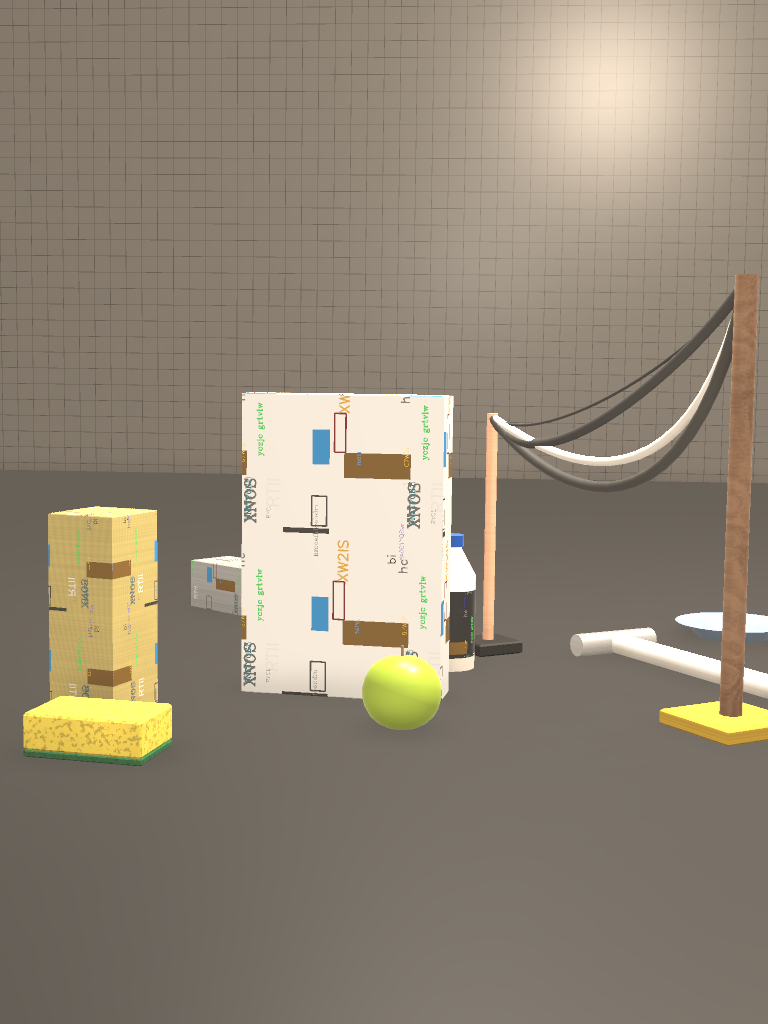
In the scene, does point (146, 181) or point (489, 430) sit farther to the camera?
point (146, 181)

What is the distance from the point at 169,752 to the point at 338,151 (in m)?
3.476

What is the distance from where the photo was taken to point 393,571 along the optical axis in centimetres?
145.1

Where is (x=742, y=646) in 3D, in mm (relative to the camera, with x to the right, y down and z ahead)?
(340, 128, 1347)

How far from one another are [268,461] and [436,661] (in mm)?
269

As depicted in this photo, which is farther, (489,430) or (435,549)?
(489,430)

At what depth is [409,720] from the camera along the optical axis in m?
1.321

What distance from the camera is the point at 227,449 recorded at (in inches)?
180.34

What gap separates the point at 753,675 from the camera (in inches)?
59.07

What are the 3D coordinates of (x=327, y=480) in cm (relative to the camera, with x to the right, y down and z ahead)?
(-5.8, -3.2, 145.6)

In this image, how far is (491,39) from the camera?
4394 millimetres

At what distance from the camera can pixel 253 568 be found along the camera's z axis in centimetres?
148.1

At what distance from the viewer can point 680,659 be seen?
1601 millimetres

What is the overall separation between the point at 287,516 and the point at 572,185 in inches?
125.91

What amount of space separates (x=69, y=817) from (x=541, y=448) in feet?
2.439

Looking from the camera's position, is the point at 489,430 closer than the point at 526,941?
No

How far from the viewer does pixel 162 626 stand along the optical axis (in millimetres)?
1869
